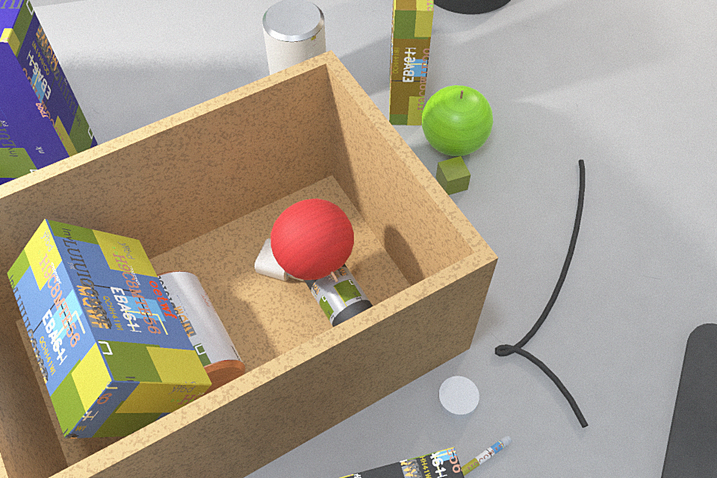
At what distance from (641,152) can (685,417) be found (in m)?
0.31

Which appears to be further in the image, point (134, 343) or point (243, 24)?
point (243, 24)

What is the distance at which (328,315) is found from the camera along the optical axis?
2.213 feet

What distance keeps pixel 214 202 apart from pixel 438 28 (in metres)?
0.40

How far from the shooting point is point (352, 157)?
707mm

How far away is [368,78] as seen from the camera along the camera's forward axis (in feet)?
2.89

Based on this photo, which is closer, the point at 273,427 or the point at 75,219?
the point at 273,427

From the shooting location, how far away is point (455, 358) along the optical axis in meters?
0.68

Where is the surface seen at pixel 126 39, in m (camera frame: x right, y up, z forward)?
(-0.297, 0.256, 0.919)

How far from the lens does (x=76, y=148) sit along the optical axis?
755 mm

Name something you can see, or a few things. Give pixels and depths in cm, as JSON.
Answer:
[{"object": "cap", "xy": [458, 397], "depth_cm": 65.0}]

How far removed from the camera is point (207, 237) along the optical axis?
754mm

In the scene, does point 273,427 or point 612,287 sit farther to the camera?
point 612,287

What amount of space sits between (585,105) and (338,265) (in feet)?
1.31

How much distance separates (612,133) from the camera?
833mm

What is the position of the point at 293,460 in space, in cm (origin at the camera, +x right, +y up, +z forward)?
(-5.7, -19.5, 63.3)

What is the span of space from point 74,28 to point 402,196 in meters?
0.56

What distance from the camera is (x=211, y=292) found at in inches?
28.31
